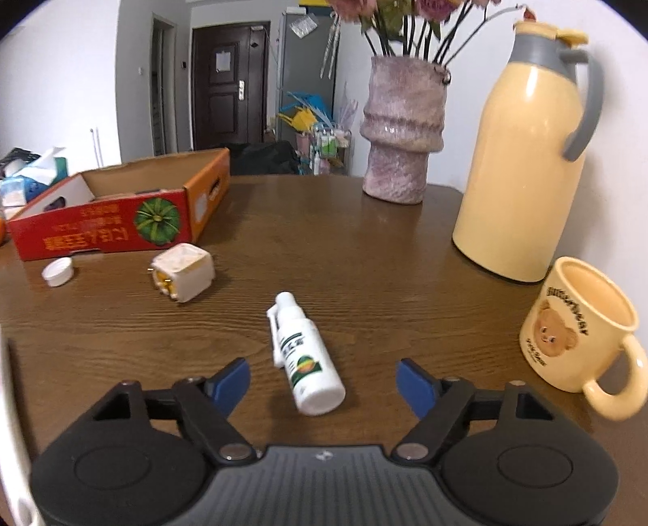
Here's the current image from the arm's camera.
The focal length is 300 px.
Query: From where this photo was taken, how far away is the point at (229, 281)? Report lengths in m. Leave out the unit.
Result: 0.272
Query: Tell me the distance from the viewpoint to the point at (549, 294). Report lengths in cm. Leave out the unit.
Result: 18.8
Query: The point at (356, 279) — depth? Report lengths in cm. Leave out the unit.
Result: 28.8
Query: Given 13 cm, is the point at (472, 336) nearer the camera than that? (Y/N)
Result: N.
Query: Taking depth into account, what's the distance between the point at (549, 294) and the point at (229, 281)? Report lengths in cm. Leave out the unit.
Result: 27.8
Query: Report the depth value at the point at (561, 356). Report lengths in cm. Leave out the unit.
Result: 17.3
